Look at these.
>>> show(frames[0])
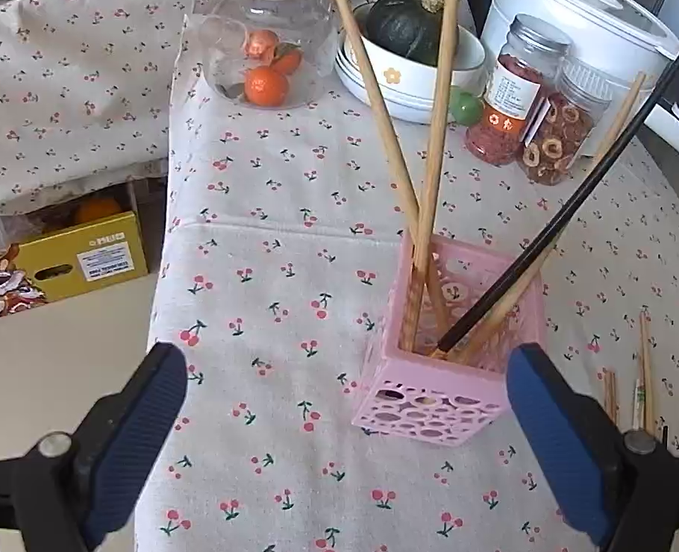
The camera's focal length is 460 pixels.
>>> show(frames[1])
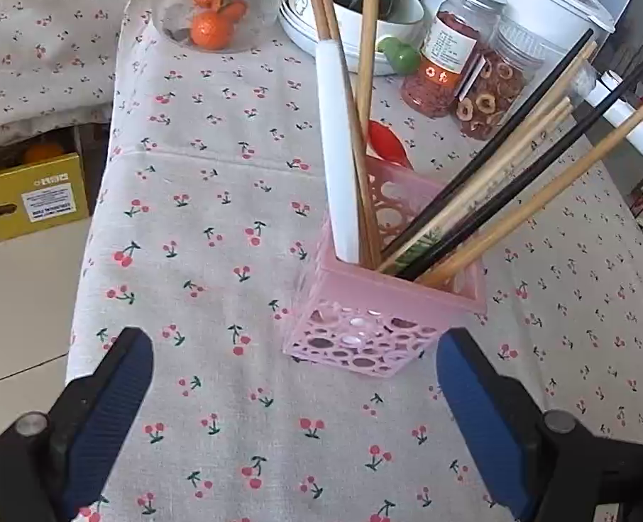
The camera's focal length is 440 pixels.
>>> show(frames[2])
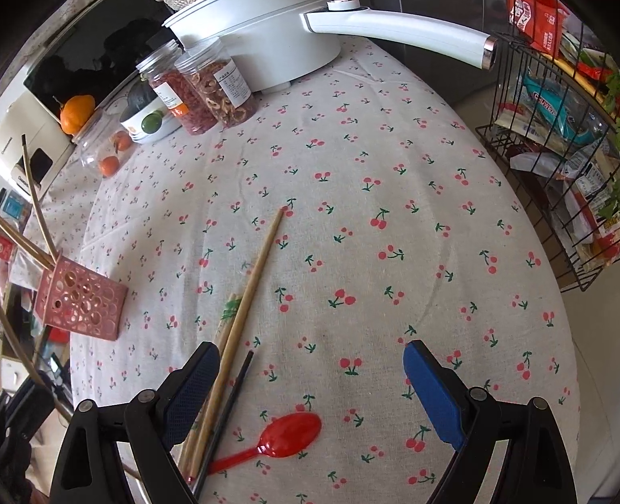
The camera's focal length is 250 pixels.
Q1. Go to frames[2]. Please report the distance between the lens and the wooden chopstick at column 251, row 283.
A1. Roughly 0.180 m from the viewpoint.

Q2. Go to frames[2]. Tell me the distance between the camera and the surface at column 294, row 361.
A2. It's 0.152 m away.

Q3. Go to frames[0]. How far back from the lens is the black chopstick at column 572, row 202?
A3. Approximately 0.208 m.

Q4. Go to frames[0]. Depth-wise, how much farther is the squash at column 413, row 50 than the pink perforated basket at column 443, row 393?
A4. By about 0.190 m.

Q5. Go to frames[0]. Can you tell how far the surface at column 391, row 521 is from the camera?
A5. About 0.231 m from the camera.

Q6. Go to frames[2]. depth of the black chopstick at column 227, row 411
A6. Its depth is about 0.144 m.

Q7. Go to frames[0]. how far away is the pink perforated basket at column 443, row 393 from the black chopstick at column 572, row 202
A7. approx 0.114 m

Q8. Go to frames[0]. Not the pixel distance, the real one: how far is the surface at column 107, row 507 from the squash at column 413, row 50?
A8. 0.436 m or so.

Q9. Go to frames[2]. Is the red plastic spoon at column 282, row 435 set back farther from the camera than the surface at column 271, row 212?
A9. no

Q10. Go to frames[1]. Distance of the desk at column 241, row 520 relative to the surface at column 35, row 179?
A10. Roughly 0.499 m.

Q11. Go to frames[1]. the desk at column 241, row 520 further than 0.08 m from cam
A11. yes

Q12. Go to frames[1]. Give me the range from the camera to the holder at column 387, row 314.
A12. Estimated at 0.201 m.

